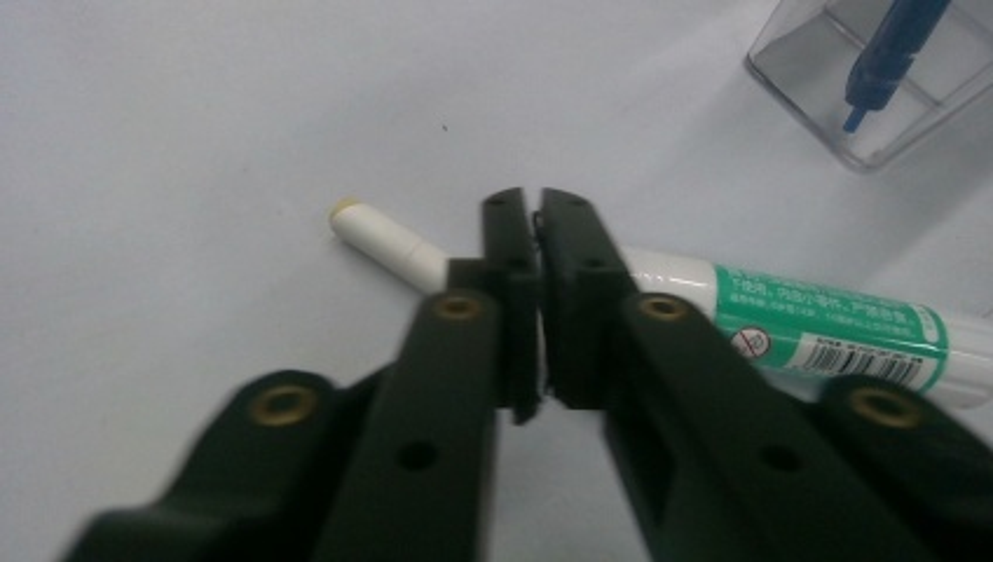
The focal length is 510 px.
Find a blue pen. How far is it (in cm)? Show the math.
Position in the image: (881, 87)
Edge pixels: (867, 47), (907, 72)
Span in pixels = sqrt((907 - 867)^2 + (72 - 47)^2) = 47 px
Real span ≈ 1.3 cm
Distance from the camera = focal length * real span / span in pixels = 510 * 1.3 / 47 = 14.1 cm
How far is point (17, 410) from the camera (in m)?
0.14
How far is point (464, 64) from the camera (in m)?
0.18
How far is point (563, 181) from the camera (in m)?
0.17
